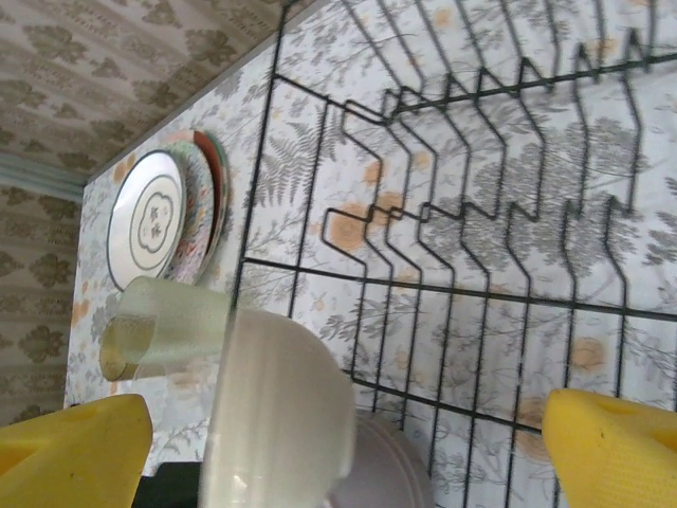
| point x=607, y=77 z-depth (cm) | 27 |
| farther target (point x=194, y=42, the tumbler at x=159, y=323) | point x=194, y=42 |
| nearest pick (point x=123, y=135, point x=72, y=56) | point x=72, y=56 |
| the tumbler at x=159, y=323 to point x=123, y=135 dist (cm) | 53 |
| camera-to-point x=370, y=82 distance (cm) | 40 |
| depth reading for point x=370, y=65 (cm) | 41 |
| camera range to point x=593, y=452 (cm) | 8 |
